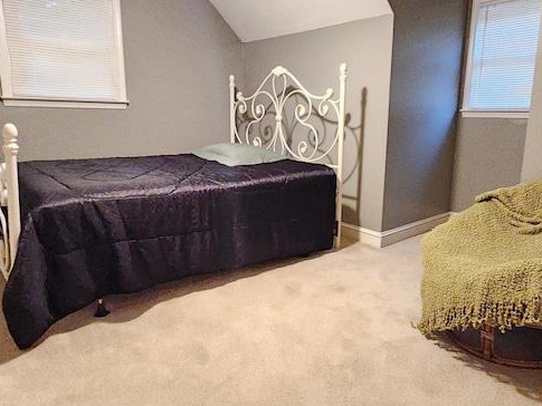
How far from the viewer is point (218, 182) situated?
2315 millimetres

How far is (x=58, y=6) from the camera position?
2.97 m

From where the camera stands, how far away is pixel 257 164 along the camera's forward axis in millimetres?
2838

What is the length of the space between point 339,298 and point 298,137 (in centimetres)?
175

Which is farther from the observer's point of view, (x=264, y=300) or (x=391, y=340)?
(x=264, y=300)

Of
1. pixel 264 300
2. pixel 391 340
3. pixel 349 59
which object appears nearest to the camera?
pixel 391 340

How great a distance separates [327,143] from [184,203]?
1.54 m

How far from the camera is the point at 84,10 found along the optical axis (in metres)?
3.07

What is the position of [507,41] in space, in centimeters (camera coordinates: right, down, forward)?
(176, -120, 299)

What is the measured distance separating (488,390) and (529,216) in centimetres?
84

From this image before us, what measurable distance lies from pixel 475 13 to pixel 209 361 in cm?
316

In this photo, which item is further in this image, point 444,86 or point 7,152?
point 444,86

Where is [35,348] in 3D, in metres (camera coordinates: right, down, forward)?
(-0.94, 0.58, 1.71)

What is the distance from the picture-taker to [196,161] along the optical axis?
9.83 ft

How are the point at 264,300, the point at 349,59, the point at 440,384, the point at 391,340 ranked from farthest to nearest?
the point at 349,59
the point at 264,300
the point at 391,340
the point at 440,384

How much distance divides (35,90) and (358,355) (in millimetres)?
2772

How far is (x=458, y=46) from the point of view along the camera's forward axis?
3178mm

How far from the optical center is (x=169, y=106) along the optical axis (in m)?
3.55

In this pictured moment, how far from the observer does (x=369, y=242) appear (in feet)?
10.0

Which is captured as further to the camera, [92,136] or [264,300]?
[92,136]

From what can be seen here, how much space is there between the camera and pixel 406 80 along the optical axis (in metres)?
2.87

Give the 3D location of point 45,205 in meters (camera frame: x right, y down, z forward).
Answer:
(-0.93, 0.01, 1.76)

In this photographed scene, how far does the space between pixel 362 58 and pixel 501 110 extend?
1.16 metres
